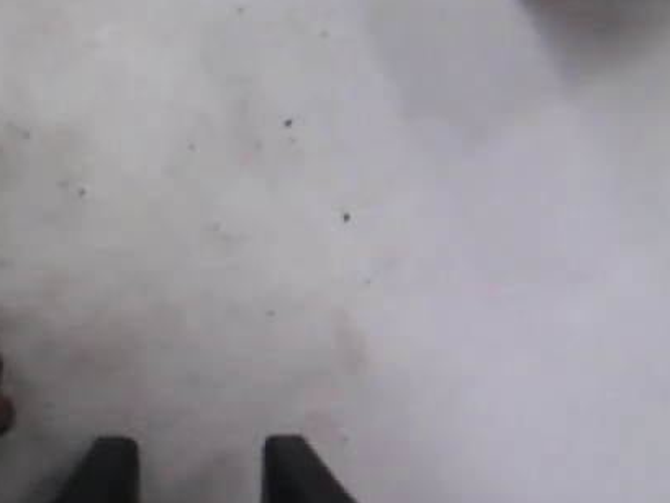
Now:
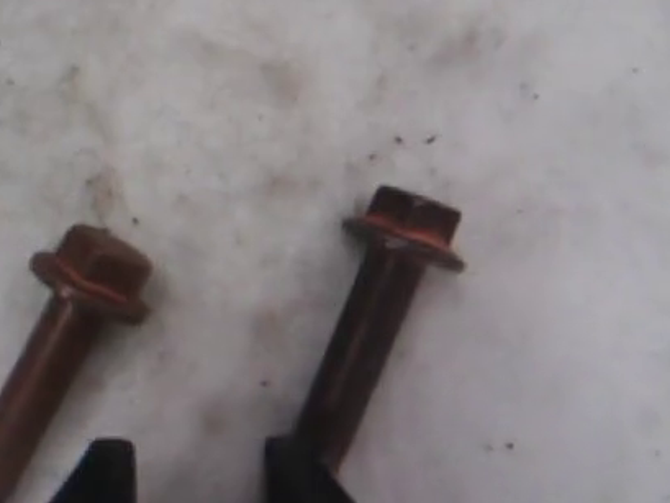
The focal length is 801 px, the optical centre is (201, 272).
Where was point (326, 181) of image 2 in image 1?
out of view
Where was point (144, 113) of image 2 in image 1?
out of view
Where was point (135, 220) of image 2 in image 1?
out of view
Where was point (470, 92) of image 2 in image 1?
out of view
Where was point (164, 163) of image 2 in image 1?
out of view
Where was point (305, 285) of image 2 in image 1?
out of view
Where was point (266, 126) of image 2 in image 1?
out of view
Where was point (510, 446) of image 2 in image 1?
out of view
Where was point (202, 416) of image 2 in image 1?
out of view
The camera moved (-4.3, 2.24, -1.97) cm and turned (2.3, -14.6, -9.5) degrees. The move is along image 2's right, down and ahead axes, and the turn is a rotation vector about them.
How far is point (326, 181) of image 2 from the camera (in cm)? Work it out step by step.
In image 1: out of view, so can't triangulate
Estimated depth ≈ 13.7 cm
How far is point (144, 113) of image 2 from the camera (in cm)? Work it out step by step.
In image 1: out of view, so can't triangulate
Estimated depth ≈ 13.4 cm
